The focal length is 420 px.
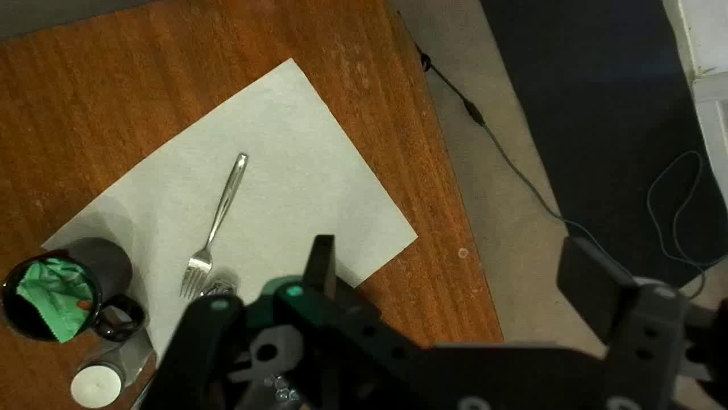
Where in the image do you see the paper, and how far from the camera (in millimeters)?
(290, 159), 514 millimeters

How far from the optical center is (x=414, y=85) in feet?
1.78

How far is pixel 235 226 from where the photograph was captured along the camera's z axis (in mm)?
506

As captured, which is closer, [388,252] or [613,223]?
[388,252]

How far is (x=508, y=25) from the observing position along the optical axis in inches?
49.82

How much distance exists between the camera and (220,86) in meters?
0.49

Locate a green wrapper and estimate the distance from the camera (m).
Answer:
[56,292], 0.394 m

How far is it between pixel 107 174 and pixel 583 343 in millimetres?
1570

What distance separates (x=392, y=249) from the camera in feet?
1.83

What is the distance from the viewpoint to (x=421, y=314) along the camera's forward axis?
57.9cm

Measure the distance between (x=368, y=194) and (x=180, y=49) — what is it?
276 mm

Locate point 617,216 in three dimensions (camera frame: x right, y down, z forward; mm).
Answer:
(853, 33, 1424)

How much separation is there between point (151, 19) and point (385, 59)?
0.893ft

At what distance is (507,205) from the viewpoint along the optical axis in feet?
4.48

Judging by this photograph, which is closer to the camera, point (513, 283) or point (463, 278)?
point (463, 278)

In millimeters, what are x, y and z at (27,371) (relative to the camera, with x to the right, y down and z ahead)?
(-385, 187, 474)

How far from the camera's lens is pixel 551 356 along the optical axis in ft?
0.31

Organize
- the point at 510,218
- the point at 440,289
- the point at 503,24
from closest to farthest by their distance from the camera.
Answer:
the point at 440,289
the point at 503,24
the point at 510,218

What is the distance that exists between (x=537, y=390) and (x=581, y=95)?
146.9 cm
